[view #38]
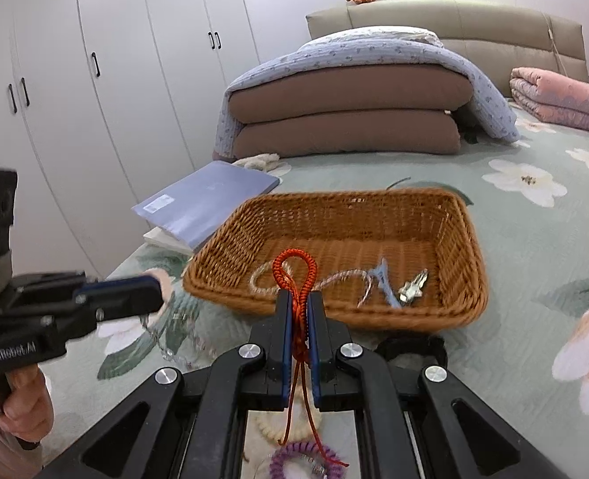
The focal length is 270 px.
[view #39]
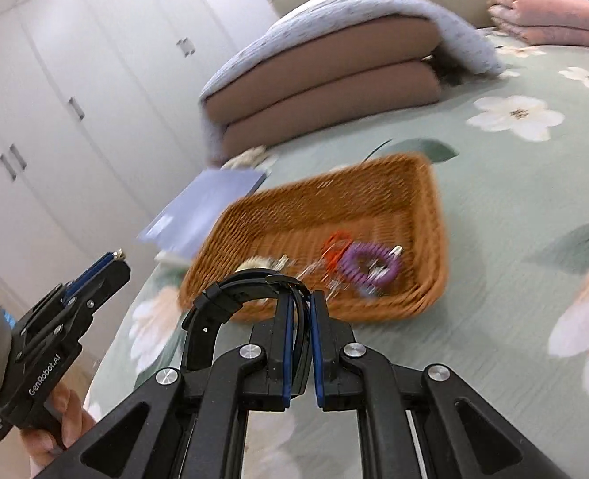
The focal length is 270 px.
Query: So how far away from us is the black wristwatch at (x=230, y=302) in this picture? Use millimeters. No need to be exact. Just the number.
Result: 130
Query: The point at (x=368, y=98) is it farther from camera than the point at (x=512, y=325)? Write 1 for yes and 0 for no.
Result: 1
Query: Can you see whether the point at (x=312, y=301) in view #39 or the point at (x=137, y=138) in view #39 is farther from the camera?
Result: point at (x=137, y=138) in view #39
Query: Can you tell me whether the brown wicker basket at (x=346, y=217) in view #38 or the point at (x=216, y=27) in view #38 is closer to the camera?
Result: brown wicker basket at (x=346, y=217) in view #38
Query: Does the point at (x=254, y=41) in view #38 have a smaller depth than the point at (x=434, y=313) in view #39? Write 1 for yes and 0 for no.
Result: 0
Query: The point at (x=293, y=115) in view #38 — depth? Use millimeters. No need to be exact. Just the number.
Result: 642
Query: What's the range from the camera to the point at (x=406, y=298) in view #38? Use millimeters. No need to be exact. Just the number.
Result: 233
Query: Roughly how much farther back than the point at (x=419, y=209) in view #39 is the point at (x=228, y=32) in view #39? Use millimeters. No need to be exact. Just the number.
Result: 1345
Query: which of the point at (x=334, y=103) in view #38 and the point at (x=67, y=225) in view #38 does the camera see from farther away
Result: point at (x=67, y=225) in view #38
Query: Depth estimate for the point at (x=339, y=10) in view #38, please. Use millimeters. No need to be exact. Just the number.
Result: 1220
